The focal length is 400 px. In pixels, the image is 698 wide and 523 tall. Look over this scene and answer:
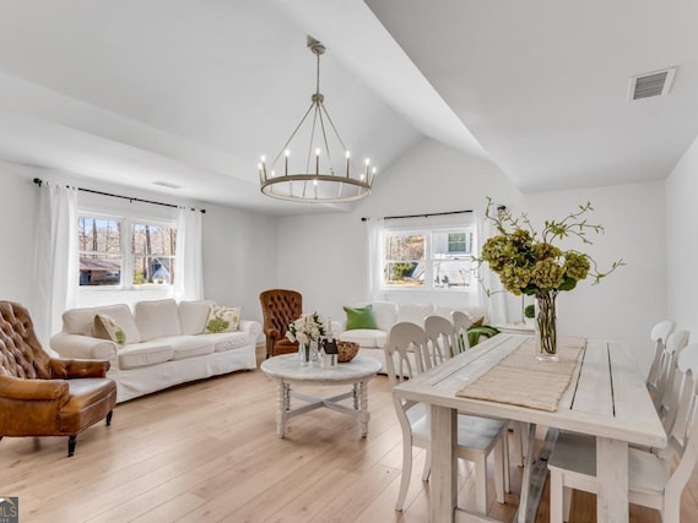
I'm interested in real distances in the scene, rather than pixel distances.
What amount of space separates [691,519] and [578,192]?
370 cm

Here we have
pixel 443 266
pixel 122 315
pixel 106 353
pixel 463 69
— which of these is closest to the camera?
pixel 463 69

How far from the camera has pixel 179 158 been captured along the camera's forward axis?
3.72m

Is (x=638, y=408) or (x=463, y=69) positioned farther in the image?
(x=463, y=69)

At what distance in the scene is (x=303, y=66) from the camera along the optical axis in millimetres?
3859

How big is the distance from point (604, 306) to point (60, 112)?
5.69 meters

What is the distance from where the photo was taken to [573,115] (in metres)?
2.65

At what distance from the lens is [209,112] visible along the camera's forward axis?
3.63 metres

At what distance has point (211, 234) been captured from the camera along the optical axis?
5.97 meters

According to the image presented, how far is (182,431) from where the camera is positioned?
3118 millimetres

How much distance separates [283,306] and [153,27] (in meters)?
3.79

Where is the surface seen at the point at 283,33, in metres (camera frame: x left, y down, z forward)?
(0.57, -1.98, 3.44)

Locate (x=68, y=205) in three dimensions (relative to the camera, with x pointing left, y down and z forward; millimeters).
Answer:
(3071, -616, 4220)

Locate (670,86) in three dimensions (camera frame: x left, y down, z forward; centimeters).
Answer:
(-173, -95, 223)

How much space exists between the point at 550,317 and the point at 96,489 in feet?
8.99

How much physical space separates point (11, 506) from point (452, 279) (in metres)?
5.11

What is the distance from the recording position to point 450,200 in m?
5.74

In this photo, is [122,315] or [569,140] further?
[122,315]

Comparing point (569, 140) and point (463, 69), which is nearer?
point (463, 69)

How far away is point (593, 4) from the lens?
5.10ft

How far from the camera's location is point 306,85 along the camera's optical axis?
407 centimetres

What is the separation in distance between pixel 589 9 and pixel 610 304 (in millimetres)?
4102

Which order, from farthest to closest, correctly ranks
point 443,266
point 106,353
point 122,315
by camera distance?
point 443,266 → point 122,315 → point 106,353
